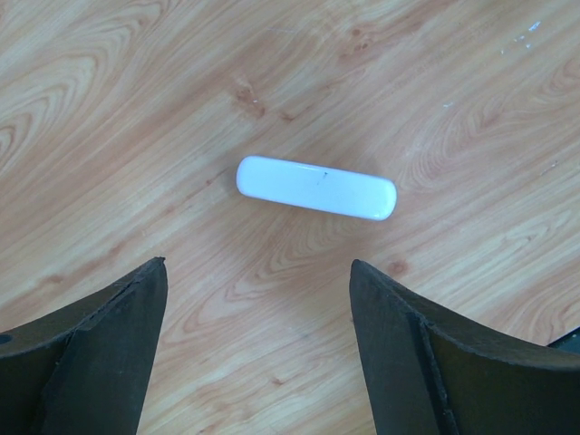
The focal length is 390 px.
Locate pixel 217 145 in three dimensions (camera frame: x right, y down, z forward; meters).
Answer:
(-0.056, -0.055, 0.295)

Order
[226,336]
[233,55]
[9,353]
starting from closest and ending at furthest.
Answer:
[9,353], [233,55], [226,336]

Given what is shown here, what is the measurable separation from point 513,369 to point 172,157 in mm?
276

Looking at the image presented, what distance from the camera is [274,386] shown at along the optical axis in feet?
1.033

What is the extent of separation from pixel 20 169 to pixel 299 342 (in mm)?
260

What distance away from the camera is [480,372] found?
0.064m

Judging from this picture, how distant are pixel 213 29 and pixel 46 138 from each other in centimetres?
15.4

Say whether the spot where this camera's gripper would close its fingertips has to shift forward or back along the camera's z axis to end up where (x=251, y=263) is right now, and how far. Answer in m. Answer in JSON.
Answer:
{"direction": "forward", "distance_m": 0.156}

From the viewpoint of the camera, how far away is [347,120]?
0.969 ft

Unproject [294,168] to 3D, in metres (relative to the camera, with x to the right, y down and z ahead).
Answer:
(0.003, -0.032, 0.255)

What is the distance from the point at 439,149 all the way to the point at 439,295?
111mm

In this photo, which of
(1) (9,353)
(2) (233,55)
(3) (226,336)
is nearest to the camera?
(1) (9,353)

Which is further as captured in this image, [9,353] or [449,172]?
[449,172]

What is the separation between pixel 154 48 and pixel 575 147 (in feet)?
1.049

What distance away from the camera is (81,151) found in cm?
29.3

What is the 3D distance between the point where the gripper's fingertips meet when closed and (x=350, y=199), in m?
0.119

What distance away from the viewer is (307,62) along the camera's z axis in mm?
290

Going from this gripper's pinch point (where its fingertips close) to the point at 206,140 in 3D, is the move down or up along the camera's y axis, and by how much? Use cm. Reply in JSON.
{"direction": "up", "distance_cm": 7.7}

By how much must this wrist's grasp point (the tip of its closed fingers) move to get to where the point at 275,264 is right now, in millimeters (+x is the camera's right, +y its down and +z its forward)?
(1, 17, 156)

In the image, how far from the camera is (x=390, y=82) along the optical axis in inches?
11.54

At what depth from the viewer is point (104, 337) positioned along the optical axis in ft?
0.279

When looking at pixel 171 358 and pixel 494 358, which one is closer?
pixel 494 358

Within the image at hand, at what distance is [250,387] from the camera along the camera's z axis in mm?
314

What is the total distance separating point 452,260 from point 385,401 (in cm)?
22.2

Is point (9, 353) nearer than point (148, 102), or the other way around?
point (9, 353)

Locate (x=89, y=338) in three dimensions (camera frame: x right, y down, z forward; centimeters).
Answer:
(-4.1, 2.5, 7.7)

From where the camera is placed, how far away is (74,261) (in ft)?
0.988
